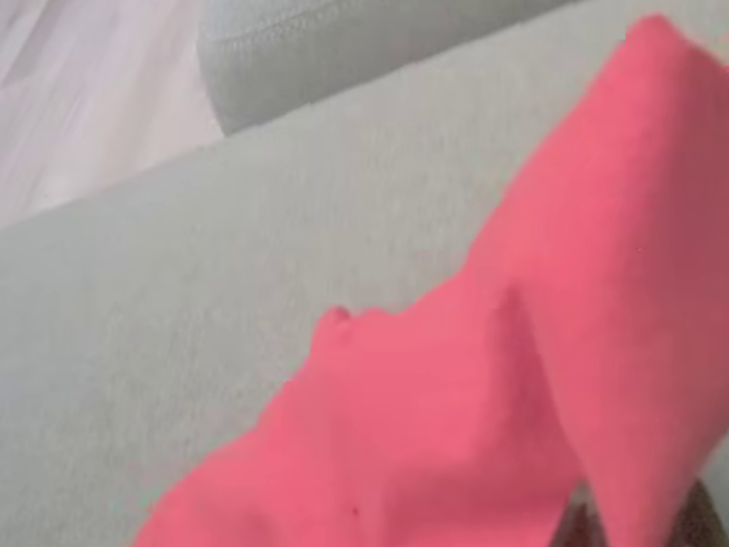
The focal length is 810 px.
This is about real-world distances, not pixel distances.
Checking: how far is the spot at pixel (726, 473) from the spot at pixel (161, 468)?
Around 19.4 centimeters.
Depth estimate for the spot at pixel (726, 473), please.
Around 18.2 centimeters.
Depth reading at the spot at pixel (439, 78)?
Around 38.6 centimeters.
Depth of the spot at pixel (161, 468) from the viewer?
Around 30.0 centimeters.
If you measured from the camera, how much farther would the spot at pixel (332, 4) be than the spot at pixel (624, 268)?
Around 50.9 centimeters.
